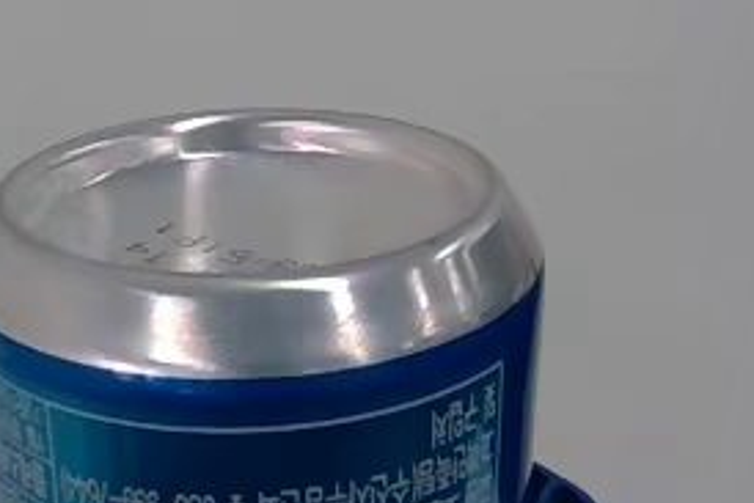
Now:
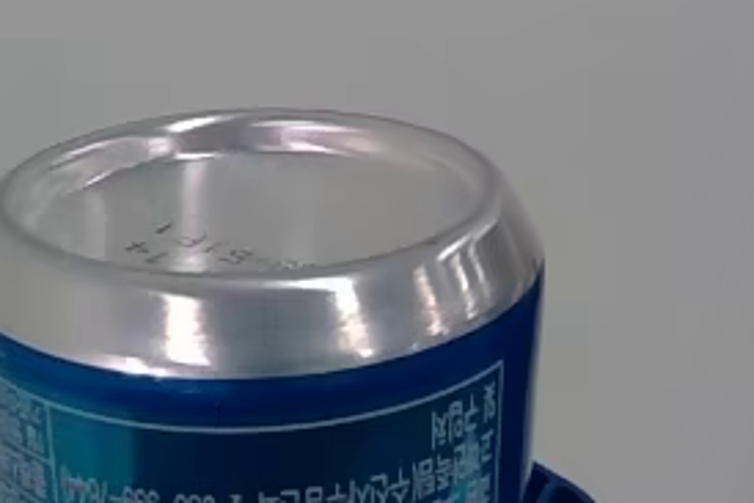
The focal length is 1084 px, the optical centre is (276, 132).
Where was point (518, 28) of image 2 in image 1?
[578, 142]
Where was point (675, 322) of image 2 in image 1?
[715, 346]
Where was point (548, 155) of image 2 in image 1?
[605, 230]
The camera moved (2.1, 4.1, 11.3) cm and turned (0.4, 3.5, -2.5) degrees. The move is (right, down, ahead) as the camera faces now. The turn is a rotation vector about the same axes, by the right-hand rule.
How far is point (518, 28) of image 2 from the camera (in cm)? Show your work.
Match in image 1: (578, 142)
Lens distortion: small
Without the rotation = (578, 142) rotated by (-0.4, -3.5, 2.5) degrees = (507, 161)
Parallax in y = 161 - 28 = 133 px
Pixels from centre = 161 - 132 = 29 px
Depth = (focal length · move down - pixels from centre · move ahead) / parallax = (1084 · 4.1 - 29 · 11.3) / 133 = (4444.4 - 327.7) / 133 = 4116.7 / 133 = 31.0 cm
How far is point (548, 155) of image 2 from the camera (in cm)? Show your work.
Match in image 1: (605, 230)
Lens distortion: small
Without the rotation = (605, 230) rotated by (-0.4, -3.5, 2.5) degrees = (529, 249)
Parallax in y = 249 - 155 = 94 px
Pixels from centre = 249 - 132 = 117 px
Depth = (focal length · move down - pixels from centre · move ahead) / parallax = (1084 · 4.1 - 117 · 11.3) / 94 = (4444.4 - 1322.1) / 94 = 3122.3 / 94 = 33.2 cm
